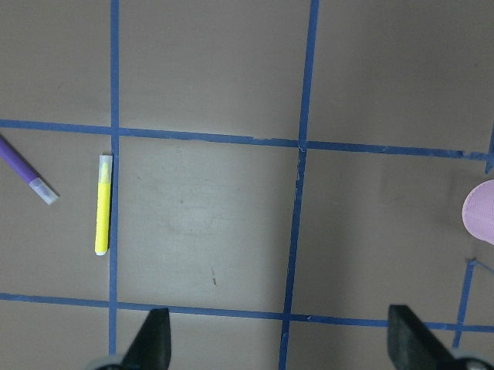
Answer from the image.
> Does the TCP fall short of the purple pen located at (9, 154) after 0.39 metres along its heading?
No
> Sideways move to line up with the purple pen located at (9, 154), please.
Close to 32.2 centimetres to the left.
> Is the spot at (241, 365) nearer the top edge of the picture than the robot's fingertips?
No.
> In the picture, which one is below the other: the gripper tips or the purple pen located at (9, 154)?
In the picture, the gripper tips are below the purple pen located at (9, 154).
